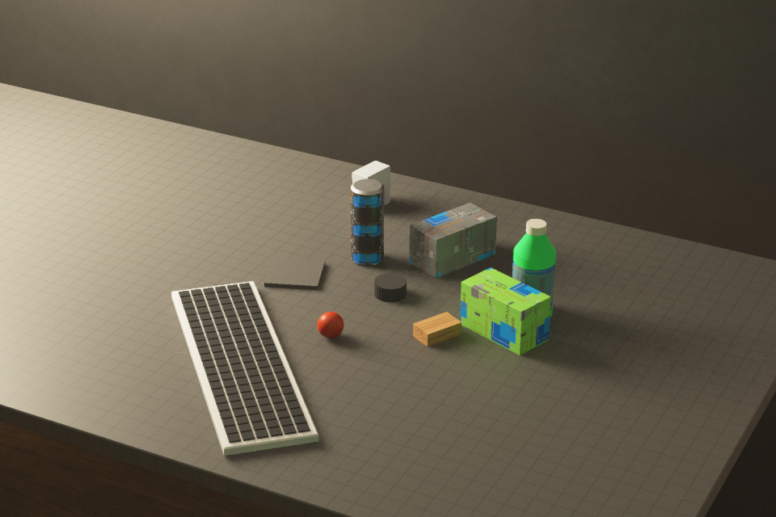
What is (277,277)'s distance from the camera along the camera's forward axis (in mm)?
2714

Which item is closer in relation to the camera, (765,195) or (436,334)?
(436,334)

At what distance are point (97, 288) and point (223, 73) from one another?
0.825 meters

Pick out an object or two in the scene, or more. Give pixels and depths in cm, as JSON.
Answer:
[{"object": "box", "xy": [505, 310], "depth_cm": 252.0}, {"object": "cap", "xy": [390, 287], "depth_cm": 265.6}]

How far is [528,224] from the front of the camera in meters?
2.563

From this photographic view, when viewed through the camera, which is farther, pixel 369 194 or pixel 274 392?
pixel 369 194

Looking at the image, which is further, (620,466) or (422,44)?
(422,44)

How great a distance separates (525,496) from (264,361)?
462 millimetres

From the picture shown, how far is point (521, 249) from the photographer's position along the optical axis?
2.572 meters

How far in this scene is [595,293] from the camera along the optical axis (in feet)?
8.834

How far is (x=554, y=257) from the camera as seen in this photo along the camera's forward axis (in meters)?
2.577

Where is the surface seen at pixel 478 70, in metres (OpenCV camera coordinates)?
(0.165, -0.341, 3.128)

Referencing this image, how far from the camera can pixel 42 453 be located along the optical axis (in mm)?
3902

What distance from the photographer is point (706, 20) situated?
113.57 inches

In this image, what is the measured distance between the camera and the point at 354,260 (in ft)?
9.070

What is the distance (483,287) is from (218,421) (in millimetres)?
462

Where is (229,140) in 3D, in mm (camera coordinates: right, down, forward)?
(-291, -218, 3178)

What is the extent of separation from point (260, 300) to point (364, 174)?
0.363m
